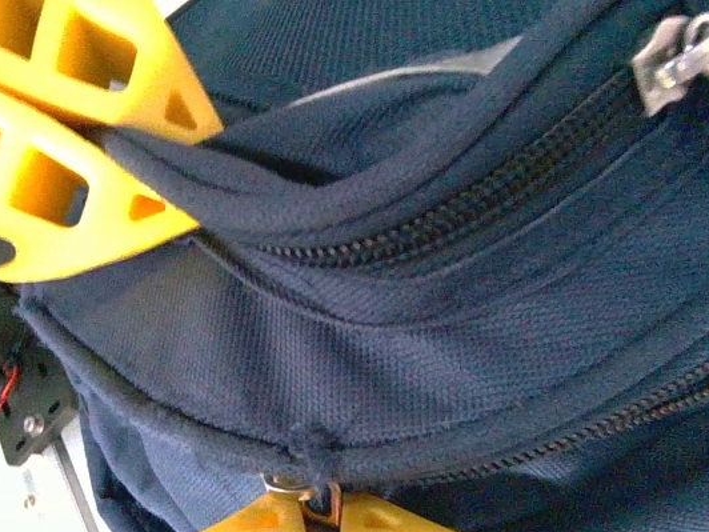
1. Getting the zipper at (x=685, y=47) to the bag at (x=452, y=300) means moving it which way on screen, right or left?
Left
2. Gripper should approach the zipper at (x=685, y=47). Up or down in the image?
Up
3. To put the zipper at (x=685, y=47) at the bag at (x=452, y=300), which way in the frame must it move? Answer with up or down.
Down
